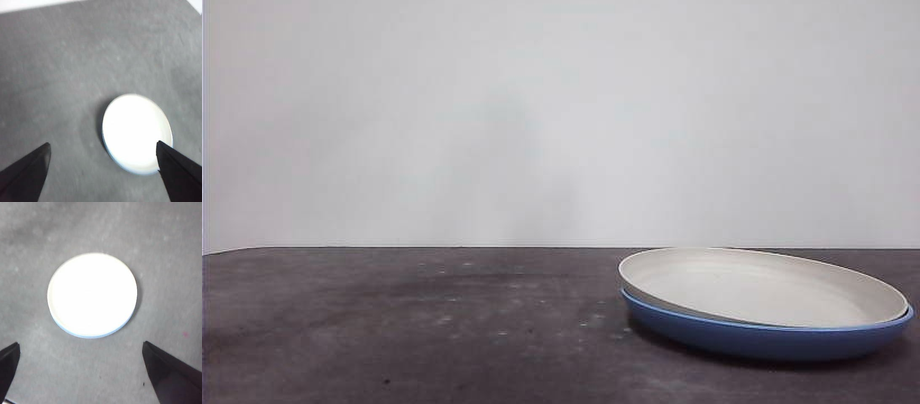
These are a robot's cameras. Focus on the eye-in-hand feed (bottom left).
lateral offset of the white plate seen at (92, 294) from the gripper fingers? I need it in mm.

Right: 28 mm

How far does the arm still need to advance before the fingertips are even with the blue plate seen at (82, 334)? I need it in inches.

9.8 in

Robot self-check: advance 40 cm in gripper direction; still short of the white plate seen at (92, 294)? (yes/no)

No

